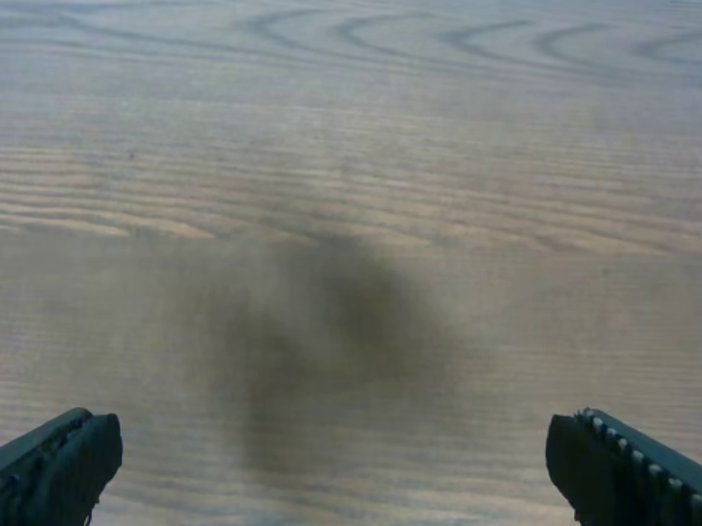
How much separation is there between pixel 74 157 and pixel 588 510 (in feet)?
1.369

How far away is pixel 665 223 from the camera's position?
392 mm

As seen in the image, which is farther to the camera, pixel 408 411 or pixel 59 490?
pixel 408 411

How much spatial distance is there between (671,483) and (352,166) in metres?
0.350

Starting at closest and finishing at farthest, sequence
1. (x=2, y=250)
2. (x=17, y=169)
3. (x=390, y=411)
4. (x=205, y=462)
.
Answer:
(x=205, y=462) < (x=390, y=411) < (x=2, y=250) < (x=17, y=169)

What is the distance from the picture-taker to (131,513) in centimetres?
26.2

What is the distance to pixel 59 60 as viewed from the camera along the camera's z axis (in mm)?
438

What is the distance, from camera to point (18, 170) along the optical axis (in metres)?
0.372

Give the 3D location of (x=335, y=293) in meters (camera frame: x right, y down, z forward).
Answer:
(-0.011, 0.021, 0.339)

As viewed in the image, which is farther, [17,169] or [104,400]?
[17,169]

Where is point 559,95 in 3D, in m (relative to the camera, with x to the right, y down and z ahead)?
(0.194, -0.156, 0.459)

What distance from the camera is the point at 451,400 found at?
1.009ft

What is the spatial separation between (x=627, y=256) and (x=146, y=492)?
14.37 inches

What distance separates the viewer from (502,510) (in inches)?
10.94

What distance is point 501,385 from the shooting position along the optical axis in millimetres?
315

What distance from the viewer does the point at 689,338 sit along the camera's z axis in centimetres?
34.2

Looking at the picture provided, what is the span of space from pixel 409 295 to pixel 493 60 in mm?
276

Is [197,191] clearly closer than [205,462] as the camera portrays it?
No

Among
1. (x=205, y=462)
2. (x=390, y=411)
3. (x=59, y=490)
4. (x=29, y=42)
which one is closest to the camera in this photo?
(x=59, y=490)

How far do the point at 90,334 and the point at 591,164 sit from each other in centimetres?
40.8

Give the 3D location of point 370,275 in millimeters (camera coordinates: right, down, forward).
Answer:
(14, 9, 348)

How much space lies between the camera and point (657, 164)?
1.392 feet

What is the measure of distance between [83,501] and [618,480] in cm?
8.7
